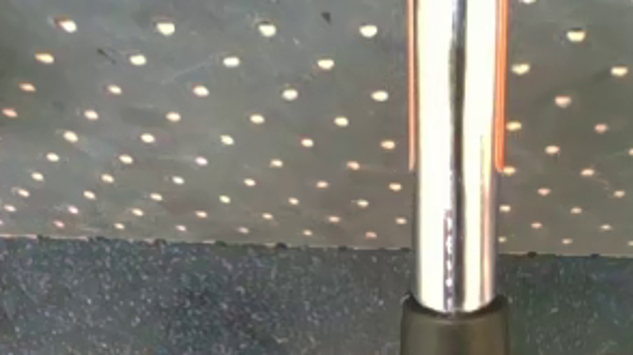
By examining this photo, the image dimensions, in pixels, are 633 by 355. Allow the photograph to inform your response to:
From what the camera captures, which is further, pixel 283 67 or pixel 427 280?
pixel 283 67

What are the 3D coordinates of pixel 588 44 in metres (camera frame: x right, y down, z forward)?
(0.067, -0.033, 0.170)

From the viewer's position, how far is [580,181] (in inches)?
8.83

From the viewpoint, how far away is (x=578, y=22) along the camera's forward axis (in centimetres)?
16.4

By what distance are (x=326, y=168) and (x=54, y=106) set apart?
0.275 ft

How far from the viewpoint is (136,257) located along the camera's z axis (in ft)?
1.03

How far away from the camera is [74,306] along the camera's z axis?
30.8cm

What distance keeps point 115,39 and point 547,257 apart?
175mm

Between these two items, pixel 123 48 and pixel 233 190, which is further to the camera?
pixel 233 190

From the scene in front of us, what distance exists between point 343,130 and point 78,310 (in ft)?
0.50

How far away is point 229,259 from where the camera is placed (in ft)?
1.00

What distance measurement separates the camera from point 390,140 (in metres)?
0.22

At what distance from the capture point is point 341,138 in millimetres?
225

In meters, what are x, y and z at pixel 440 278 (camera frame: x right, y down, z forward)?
(0.014, 0.012, 0.079)

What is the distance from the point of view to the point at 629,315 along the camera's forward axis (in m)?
0.26

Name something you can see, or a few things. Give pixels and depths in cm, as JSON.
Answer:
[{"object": "chrome shaft", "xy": [453, 78], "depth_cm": 7.2}]

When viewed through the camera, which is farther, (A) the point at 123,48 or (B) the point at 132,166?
(B) the point at 132,166
